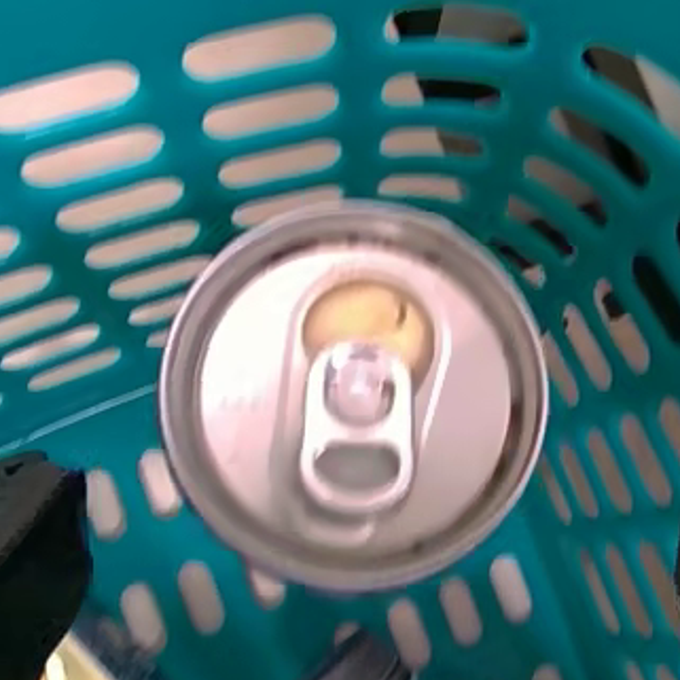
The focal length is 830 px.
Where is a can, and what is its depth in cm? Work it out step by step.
Pixel: (352, 384)
Opposite edges: (320, 205), (387, 585)
Size in pixels = sqrt((387 - 320)**2 + (585 - 205)**2) = 386 px
Actual size ~ 5.5 cm
Distance from the camera = focal length * actual size / size in pixels = 830 * 5.5 / 386 = 11.8 cm
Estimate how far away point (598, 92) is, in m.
0.15
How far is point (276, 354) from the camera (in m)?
0.12
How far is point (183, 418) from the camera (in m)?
0.12
